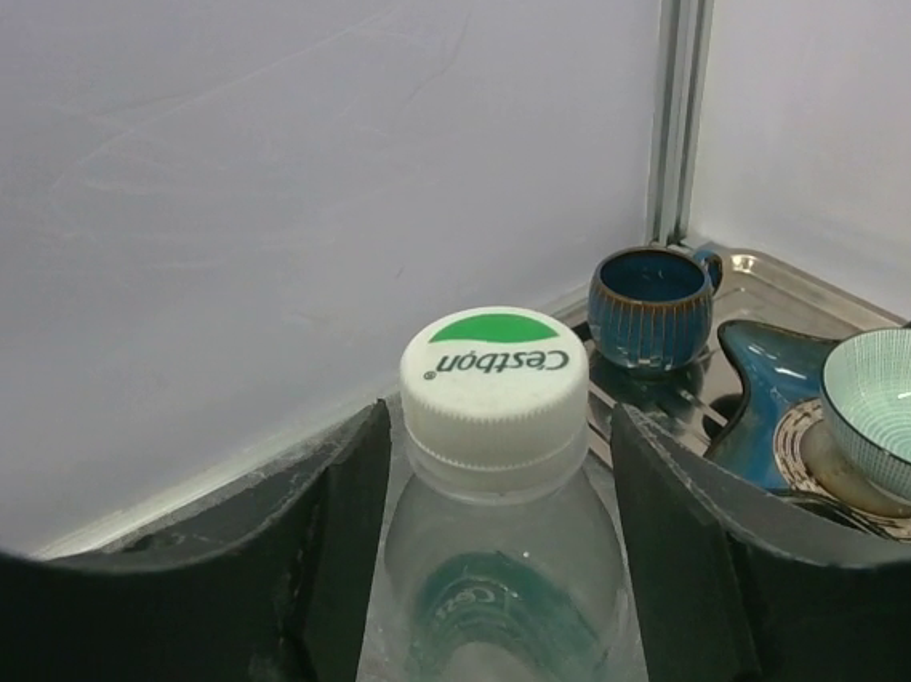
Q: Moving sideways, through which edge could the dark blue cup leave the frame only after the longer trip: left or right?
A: Left
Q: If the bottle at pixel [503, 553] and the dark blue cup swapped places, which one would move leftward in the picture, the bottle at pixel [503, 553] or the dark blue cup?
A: The dark blue cup
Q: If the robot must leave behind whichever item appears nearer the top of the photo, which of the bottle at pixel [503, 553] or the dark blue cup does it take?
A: The bottle
